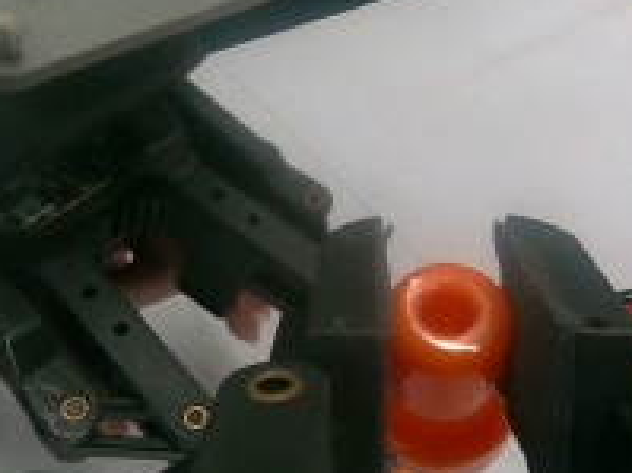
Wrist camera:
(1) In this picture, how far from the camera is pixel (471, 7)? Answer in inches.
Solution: about 20 inches
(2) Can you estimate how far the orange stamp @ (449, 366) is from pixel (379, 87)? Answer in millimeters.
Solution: about 361 millimeters
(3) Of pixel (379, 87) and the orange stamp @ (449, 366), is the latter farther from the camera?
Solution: no
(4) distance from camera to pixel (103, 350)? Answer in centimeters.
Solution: about 14 centimeters
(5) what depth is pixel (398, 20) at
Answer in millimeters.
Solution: about 504 millimeters
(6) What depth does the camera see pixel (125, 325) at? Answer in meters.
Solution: about 0.14 meters
